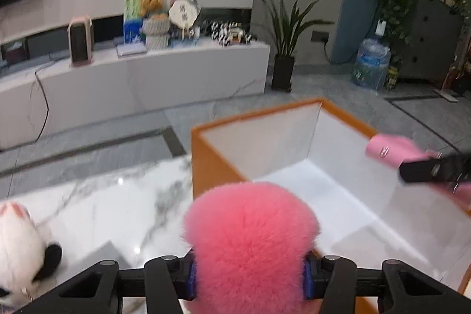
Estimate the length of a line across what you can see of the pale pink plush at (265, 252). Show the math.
Real size ~ 4.9 cm
Opposite edges: (194, 252), (306, 252)
Size in pixels = 306 - 194 = 112 px
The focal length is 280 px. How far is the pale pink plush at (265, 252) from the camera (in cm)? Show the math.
Depth = focal length * real size / size in pixels = 280 * 4.9 / 112 = 12.2 cm
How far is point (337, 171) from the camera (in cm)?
41.6
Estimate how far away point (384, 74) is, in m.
1.896
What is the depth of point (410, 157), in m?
0.194
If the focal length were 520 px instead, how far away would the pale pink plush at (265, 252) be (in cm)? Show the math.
Depth = focal length * real size / size in pixels = 520 * 4.9 / 112 = 22.8 cm
